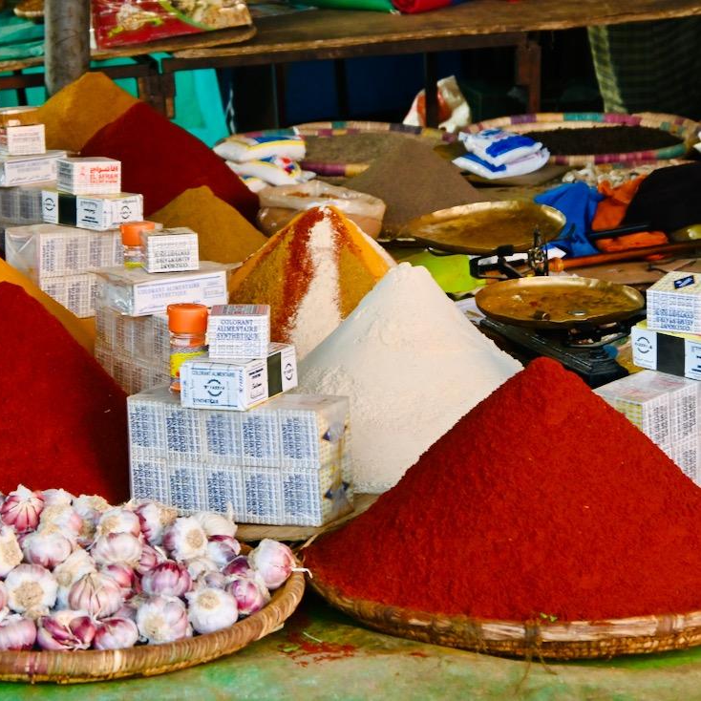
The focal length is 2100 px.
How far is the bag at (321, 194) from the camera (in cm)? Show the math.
Opposite edges: (259, 205), (386, 210)
Real size ≈ 22.3 cm
Size in pixels = √((386 - 259)² + (210 - 205)²) = 127 px
Depth = focal length × real size / size in pixels = 2100 × 22.3 / 127 = 368.7 cm
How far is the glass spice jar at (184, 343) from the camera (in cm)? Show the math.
Opposite edges: (178, 303), (178, 394)
Real size ≈ 10.7 cm
Size in pixels = 394 - 303 = 91 px
Depth = focal length × real size / size in pixels = 2100 × 10.7 / 91 = 246.9 cm
